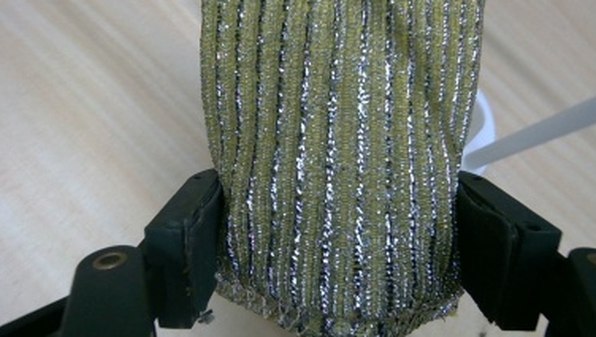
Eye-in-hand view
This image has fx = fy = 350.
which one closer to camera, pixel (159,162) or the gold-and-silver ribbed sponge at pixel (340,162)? The gold-and-silver ribbed sponge at pixel (340,162)
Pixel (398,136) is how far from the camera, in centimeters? Around 7.2 cm
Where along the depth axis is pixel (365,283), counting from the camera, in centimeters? Around 7.2 cm
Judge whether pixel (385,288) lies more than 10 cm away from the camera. No
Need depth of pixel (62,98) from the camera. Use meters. Around 0.156 m
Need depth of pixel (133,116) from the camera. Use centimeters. Around 15.9 cm
